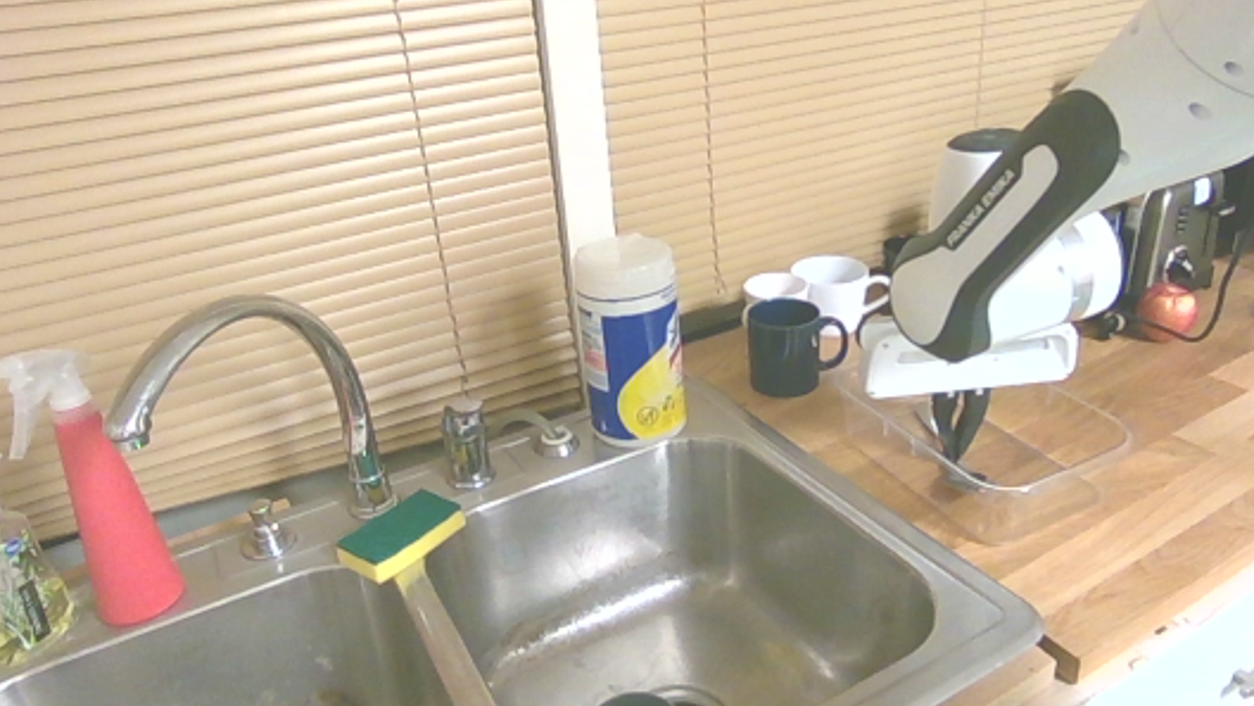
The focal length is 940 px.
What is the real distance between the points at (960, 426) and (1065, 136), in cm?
44.1
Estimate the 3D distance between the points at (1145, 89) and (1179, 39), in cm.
3.1
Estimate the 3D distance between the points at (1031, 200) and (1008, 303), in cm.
11.1
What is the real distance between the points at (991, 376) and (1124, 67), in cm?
40.0
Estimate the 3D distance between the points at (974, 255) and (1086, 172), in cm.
10.6
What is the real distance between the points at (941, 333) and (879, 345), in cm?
17.4
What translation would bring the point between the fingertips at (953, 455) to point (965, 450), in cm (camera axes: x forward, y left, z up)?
-1.8, -0.6, 0.7
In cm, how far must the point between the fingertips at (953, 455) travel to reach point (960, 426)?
3.9
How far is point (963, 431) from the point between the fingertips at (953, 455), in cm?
4.1
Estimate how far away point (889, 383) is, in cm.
87.9
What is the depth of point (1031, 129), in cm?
57.5
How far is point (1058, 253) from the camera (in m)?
0.69
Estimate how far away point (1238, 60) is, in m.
0.48
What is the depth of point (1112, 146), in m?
0.54
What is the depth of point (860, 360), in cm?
88.5
